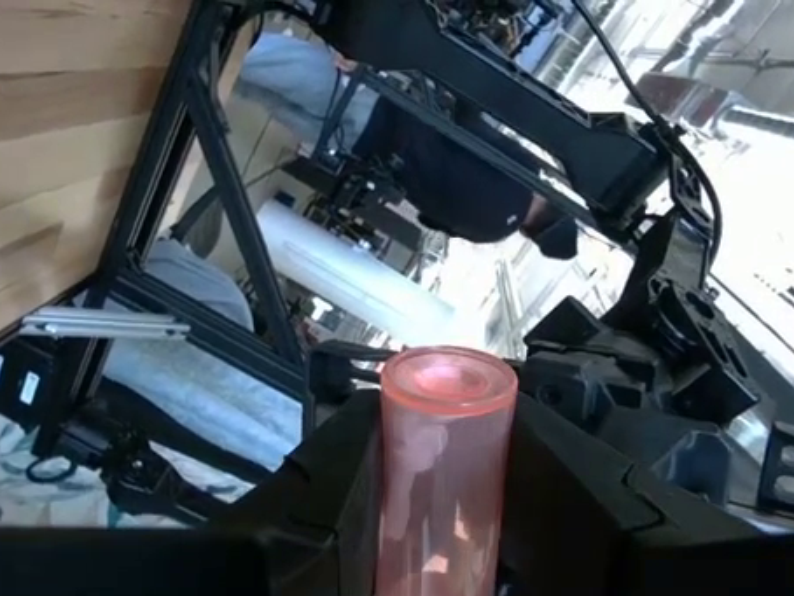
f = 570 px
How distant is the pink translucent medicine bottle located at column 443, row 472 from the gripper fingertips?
2.1 centimetres.
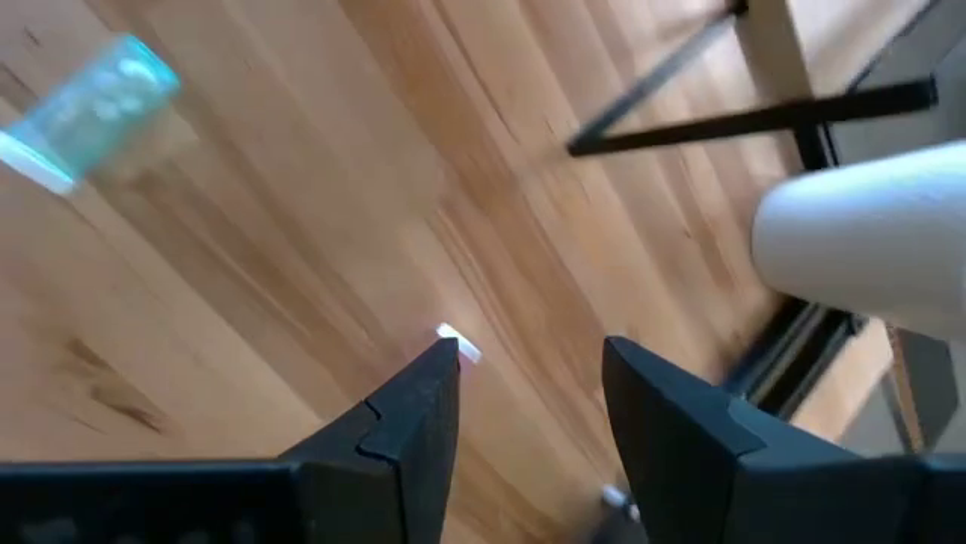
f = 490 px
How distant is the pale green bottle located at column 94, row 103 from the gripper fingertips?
20.6 centimetres.
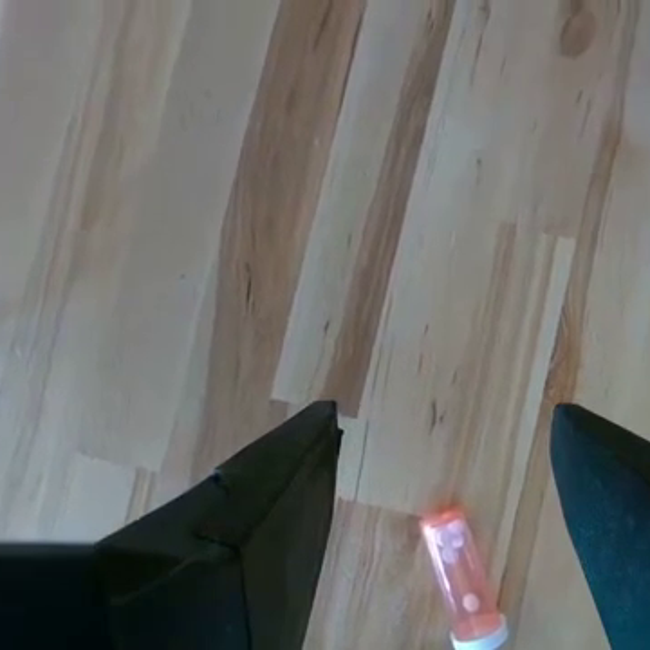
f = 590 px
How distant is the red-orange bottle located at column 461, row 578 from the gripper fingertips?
20.7 centimetres.
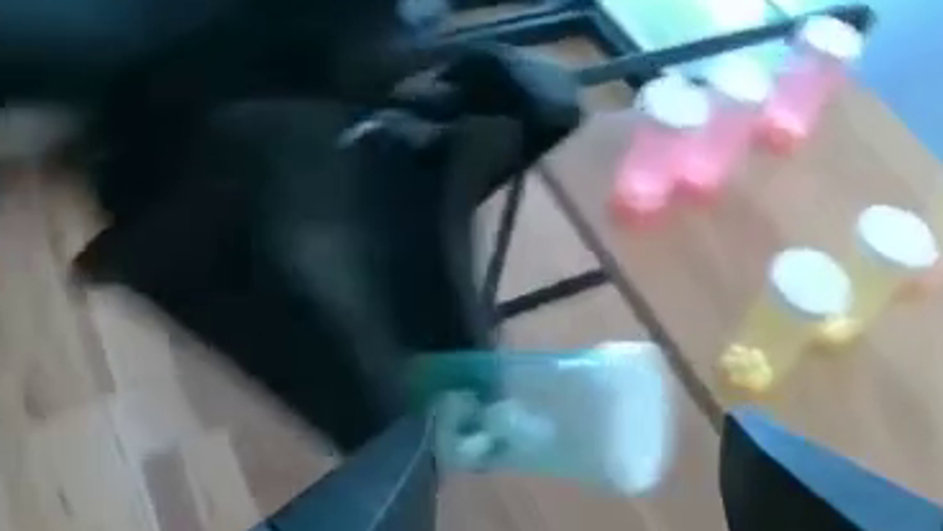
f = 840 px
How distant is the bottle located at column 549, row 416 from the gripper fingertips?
2.7 centimetres.
